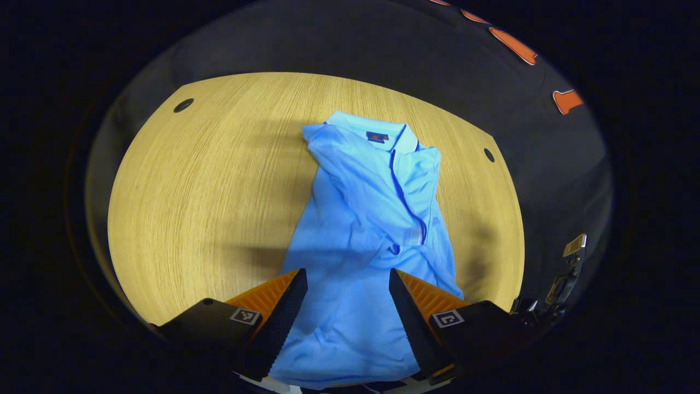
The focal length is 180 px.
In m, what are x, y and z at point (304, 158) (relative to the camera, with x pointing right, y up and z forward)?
(-0.063, 0.069, 0.234)

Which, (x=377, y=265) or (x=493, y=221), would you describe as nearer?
(x=377, y=265)

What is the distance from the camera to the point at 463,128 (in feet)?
1.220

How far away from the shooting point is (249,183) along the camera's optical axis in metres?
0.204

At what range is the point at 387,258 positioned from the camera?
0.199m

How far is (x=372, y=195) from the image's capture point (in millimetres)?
221

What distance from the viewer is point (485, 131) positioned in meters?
0.414

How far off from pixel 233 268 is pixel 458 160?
438 millimetres

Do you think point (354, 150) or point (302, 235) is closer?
point (302, 235)

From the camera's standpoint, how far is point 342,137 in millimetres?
241

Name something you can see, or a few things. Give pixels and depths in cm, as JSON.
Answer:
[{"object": "round wooden table", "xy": [208, 181], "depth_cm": 19.1}, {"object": "blue polo shirt", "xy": [366, 219], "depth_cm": 20.9}]

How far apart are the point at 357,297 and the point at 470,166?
1.193 feet

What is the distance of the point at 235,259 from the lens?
0.166 m

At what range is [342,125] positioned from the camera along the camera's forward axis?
269 millimetres

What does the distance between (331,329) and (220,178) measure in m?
0.272

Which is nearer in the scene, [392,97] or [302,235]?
[302,235]

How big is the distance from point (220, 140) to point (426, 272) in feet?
1.290

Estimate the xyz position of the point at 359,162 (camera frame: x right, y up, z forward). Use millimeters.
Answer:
(14, 63, 239)
